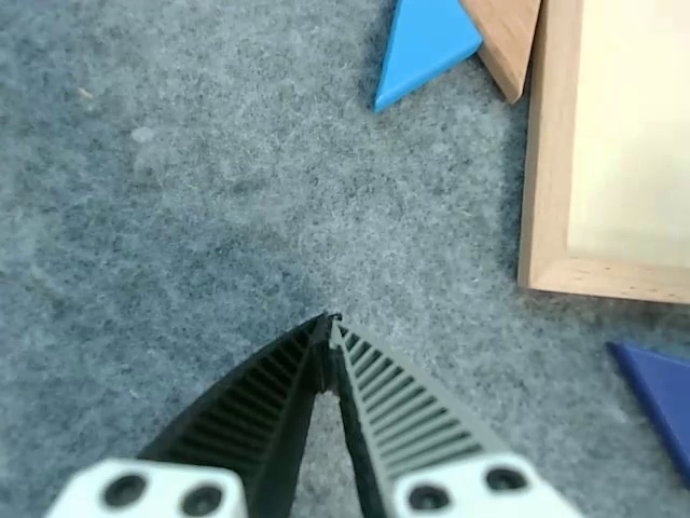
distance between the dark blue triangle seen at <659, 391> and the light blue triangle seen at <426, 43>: 4.3 in
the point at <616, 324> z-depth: 5.4 in
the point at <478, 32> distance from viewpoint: 5.2 in
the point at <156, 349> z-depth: 5.2 in
